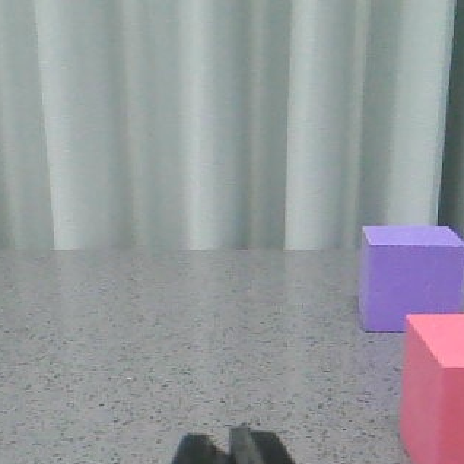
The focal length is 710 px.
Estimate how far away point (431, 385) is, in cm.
28.9
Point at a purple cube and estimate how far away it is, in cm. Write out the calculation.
Position in the image: (410, 263)
Opposite edges: (361, 278), (463, 278)
Span in pixels = 463 - 361 = 102 px
Actual span ≈ 6.4 cm
Distance = focal length × actual span / span in pixels = 710 × 6.4 / 102 = 44.5 cm
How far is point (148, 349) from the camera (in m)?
0.455
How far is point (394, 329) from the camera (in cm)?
47.7
